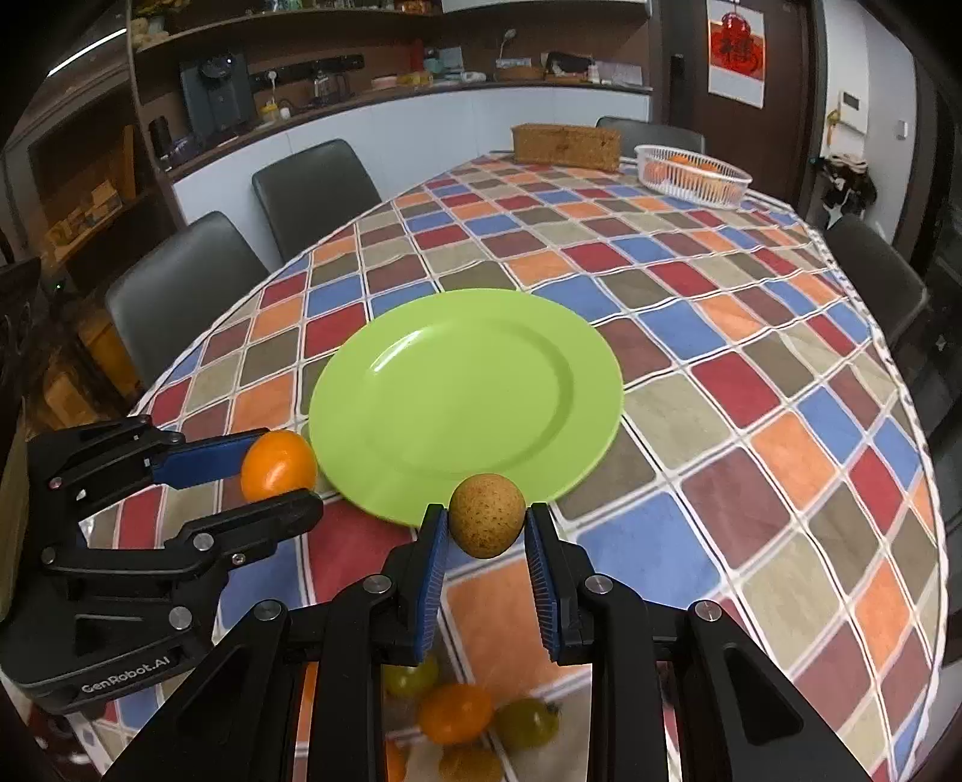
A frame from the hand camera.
Facing the camera, which way do I nudge the small brown speckled fruit at pixel <487, 515> so it gets nearer the orange at pixel <278, 464>, my left or right?
right

If the small brown speckled fruit at pixel <487, 515> were mistakenly moved to exactly where the orange at pixel <278, 464> is, would it shift to the right or left?
left

Which way should the cloth at pixel <722, 337> be pushed to move it toward the middle of the photo, right or left?
left

